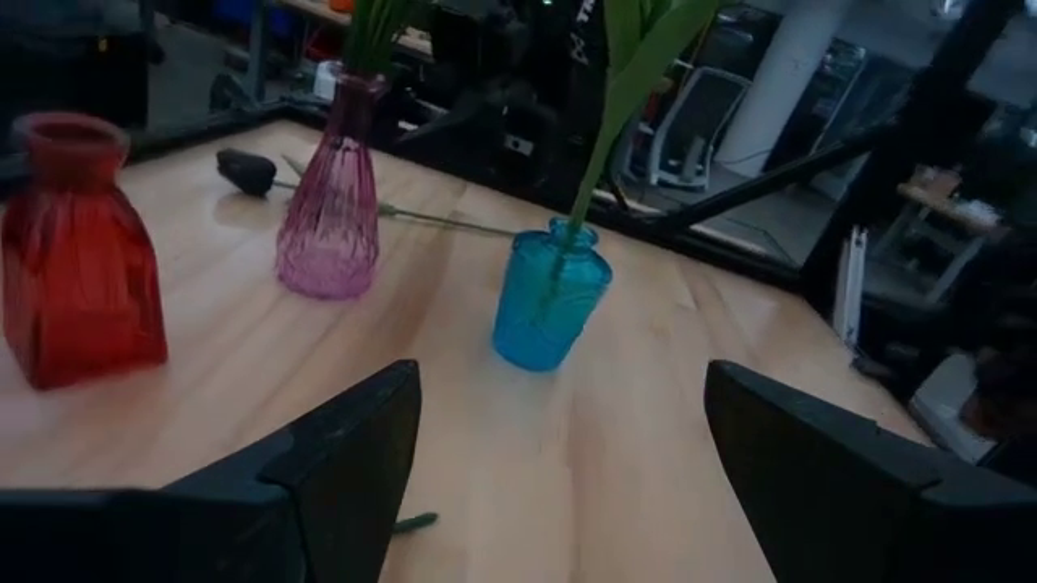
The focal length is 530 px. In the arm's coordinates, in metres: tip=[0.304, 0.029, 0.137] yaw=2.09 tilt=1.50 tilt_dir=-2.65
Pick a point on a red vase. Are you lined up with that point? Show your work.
Red vase: at (80, 243)
Spot straight below the gripper: below the image
Error right in the image ≈ -0.182 m
Error up in the image ≈ 0.115 m
Image right, in the arm's axes = (cos(yaw), sin(yaw)) = (cos(2.09), sin(2.09)) = (-0.496, 0.868)
Image up, in the arm's axes = (-sin(yaw), cos(yaw)) = (-0.868, -0.496)
Move = error right * image right + error up * image up = -0.182 * (-0.496, 0.868) + 0.115 * (-0.868, -0.496) = (-0.010, -0.215) m
Target = tip + move = (0.304, 0.029) + (-0.010, -0.215) = (0.294, -0.186) m
Length of the move = sqrt((-0.010)^2 + (-0.215)^2) = 0.215 m
Lined up (within 0.02 m)? 0.215 >= 0.02, so no
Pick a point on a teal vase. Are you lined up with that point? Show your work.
Teal vase: at (551, 298)
Spot straight below the gripper: below the image
Error right in the image ≈ 0.034 m
Error up in the image ≈ 0.212 m
Image right, in the arm's axes = (cos(yaw), sin(yaw)) = (cos(2.09), sin(2.09)) = (-0.496, 0.868)
Image up, in the arm's axes = (-sin(yaw), cos(yaw)) = (-0.868, -0.496)
Move = error right * image right + error up * image up = 0.034 * (-0.496, 0.868) + 0.212 * (-0.868, -0.496) = (-0.201, -0.076) m
Target = tip + move = (0.304, 0.029) + (-0.201, -0.076) = (0.103, -0.047) m
Length of the move = sqrt((-0.201)^2 + (-0.076)^2) = 0.215 m
Lined up (within 0.02 m)? 0.215 >= 0.02, so no
